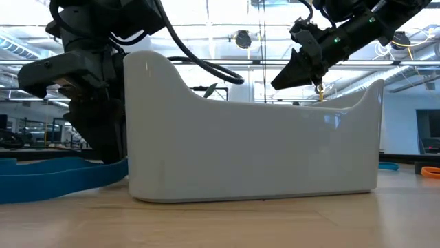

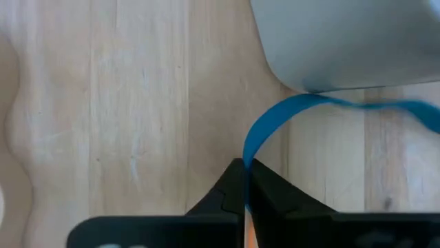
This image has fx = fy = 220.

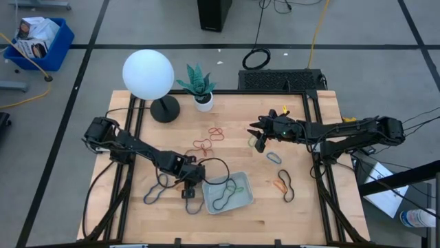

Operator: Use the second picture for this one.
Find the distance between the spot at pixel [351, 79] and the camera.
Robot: approx. 7.7 cm
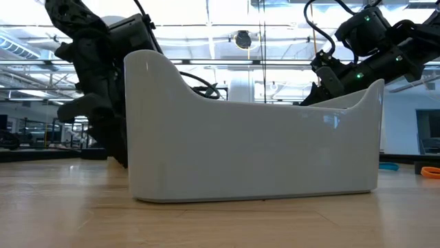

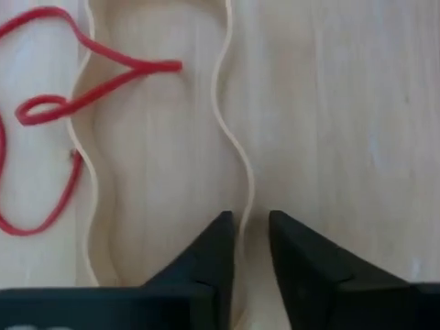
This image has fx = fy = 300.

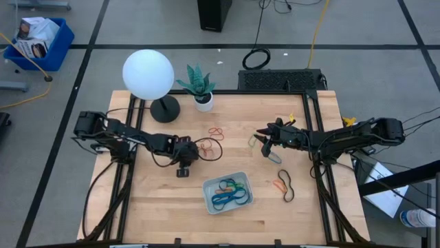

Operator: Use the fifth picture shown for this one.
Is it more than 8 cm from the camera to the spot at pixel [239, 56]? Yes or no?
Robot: yes
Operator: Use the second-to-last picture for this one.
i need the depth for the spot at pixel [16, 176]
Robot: approx. 11.5 cm
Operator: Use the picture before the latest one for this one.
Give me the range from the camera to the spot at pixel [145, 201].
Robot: approx. 11.1 cm
